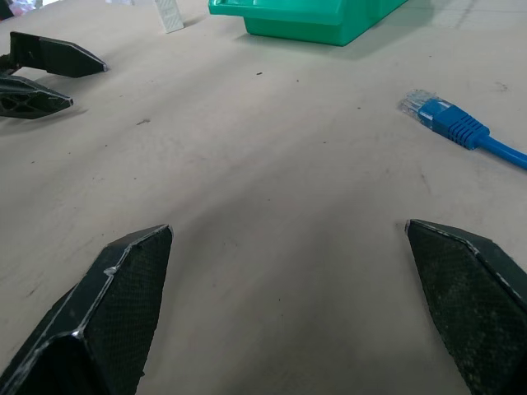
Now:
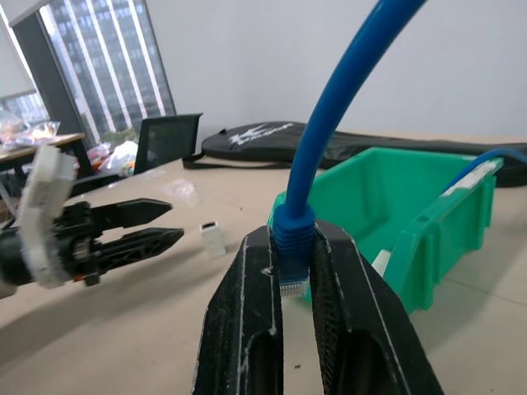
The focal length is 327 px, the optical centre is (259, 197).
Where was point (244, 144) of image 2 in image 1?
out of view
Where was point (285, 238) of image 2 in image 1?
on the gripper
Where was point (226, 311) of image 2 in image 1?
on the gripper
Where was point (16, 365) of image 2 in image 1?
out of view
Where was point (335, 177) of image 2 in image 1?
out of view
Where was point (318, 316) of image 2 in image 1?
on the gripper
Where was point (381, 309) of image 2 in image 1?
on the gripper
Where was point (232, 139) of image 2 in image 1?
out of view
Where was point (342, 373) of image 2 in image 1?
on the gripper
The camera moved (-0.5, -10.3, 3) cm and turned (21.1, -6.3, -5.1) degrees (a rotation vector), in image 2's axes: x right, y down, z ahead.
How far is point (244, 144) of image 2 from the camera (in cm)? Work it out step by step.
In image 1: out of view, so can't triangulate
Estimated depth ≈ 63.8 cm
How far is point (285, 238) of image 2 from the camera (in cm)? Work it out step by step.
In image 1: it moves with the camera, so can't triangulate
Estimated depth ≈ 8.1 cm
